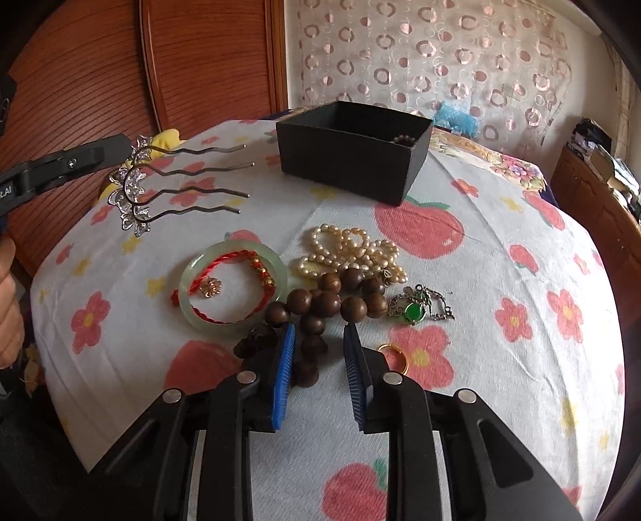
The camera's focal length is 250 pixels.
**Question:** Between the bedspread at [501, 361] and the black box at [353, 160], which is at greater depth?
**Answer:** The black box is deeper.

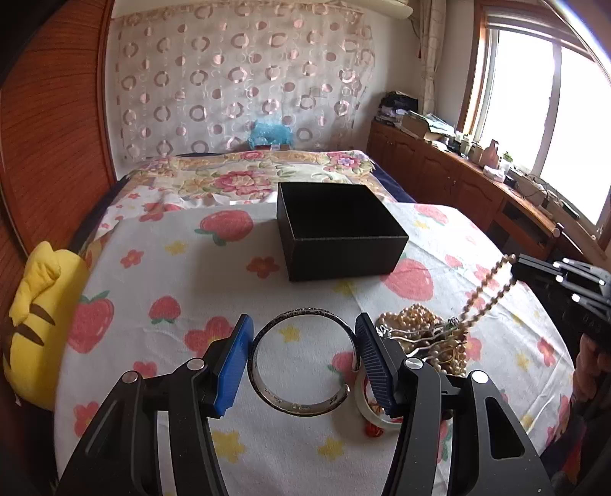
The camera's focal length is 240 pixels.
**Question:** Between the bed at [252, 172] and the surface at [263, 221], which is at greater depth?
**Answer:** The bed at [252, 172] is deeper.

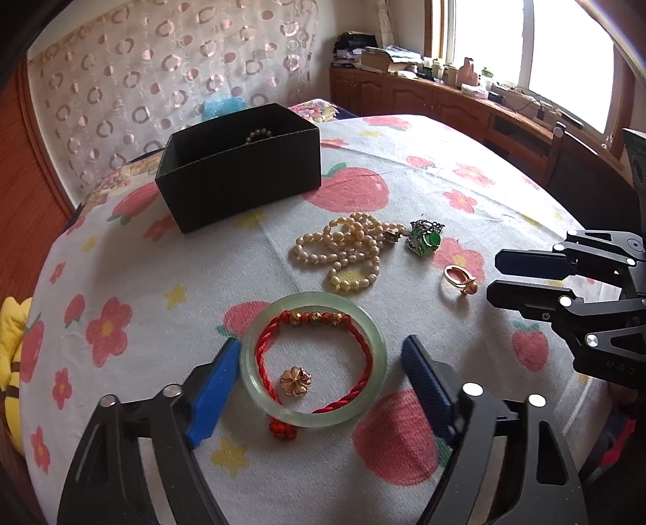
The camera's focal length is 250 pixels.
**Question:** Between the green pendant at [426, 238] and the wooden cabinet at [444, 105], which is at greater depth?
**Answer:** The wooden cabinet is deeper.

